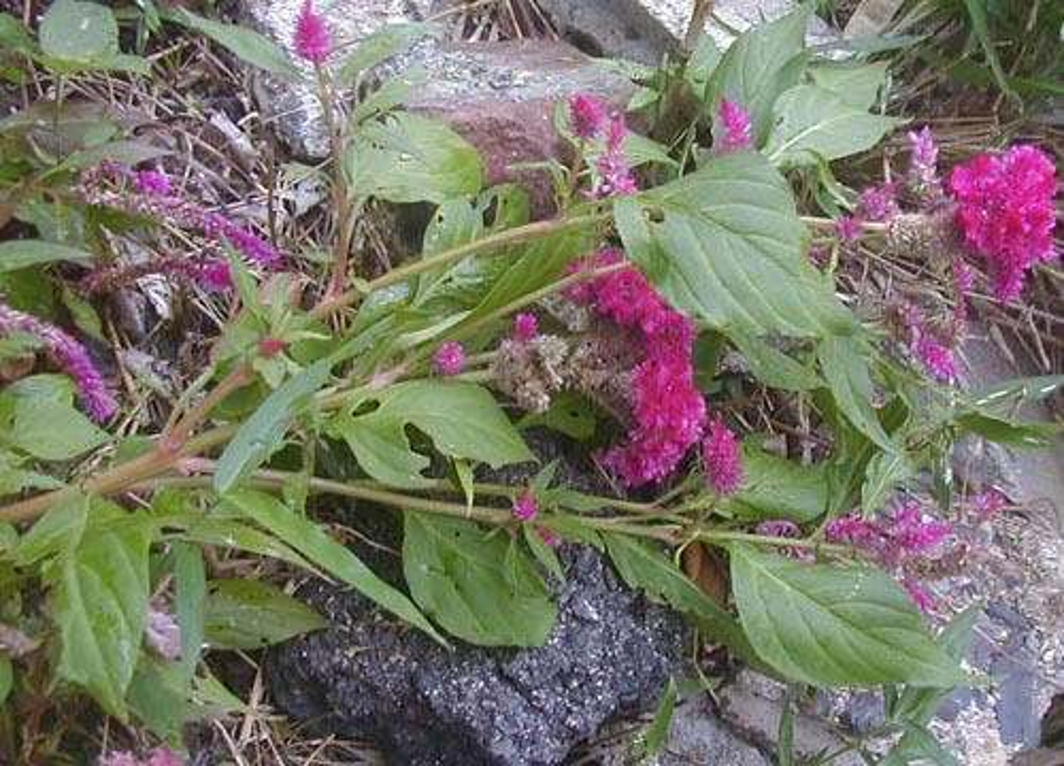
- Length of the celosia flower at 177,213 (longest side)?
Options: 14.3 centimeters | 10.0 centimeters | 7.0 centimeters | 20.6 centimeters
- 10.0 centimeters
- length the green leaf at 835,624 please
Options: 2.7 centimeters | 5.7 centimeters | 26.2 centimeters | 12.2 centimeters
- 12.2 centimeters
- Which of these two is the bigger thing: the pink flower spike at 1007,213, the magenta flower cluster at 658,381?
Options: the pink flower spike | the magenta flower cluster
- the magenta flower cluster
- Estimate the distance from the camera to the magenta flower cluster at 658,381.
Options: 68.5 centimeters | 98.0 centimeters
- 98.0 centimeters
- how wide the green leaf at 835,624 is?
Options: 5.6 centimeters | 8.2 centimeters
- 5.6 centimeters
